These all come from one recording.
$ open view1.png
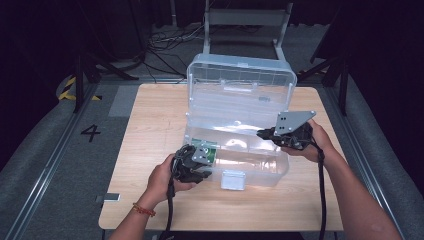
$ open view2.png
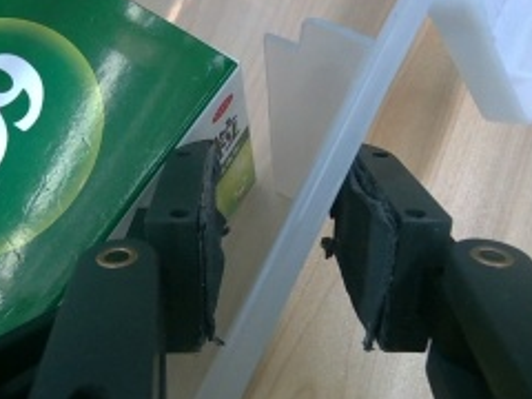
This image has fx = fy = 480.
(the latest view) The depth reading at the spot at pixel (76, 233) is 88 mm.
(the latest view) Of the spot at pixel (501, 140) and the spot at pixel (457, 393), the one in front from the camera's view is the spot at pixel (457, 393).
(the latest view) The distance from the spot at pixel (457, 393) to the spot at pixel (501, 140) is 136 mm.
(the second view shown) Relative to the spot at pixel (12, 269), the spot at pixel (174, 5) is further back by 109 mm.
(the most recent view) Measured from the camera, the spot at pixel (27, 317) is 84 mm away.
